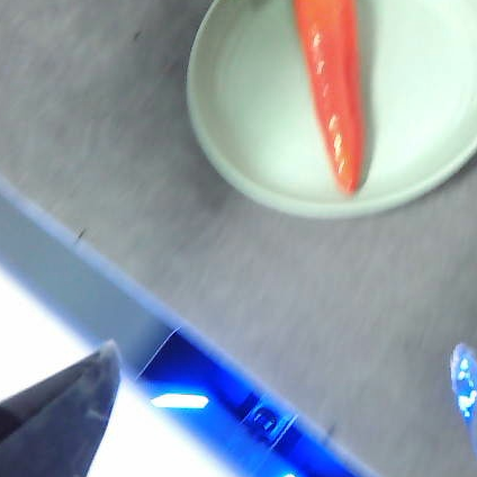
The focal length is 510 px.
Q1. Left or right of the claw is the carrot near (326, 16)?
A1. Right.

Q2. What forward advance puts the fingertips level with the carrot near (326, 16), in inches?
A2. 8.6 in.

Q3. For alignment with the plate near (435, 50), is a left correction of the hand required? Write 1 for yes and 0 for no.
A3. 0

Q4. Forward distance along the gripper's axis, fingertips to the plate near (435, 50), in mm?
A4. 231 mm.

